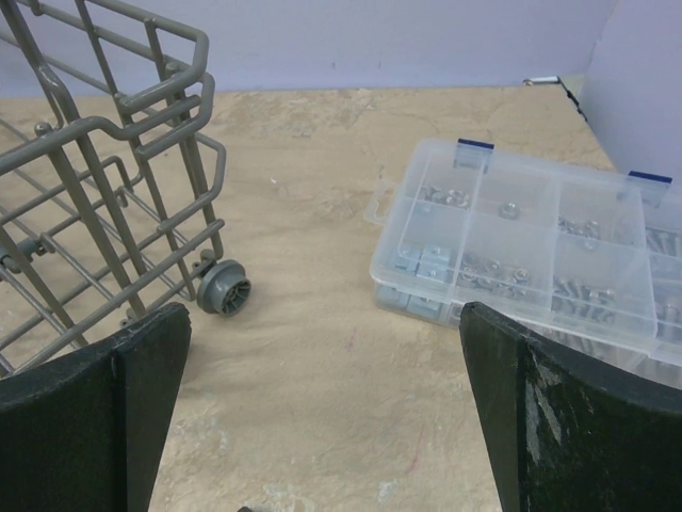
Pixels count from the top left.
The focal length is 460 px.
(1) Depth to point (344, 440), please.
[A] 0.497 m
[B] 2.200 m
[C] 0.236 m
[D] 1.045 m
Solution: C
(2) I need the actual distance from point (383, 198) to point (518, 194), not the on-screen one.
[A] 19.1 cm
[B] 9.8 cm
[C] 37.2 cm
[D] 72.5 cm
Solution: B
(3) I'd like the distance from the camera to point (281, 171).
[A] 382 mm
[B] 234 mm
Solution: A
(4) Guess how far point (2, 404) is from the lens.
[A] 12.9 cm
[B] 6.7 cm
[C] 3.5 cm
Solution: B
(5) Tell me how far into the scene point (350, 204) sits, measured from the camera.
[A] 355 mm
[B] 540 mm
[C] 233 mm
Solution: A
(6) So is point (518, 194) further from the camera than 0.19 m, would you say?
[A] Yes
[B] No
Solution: A
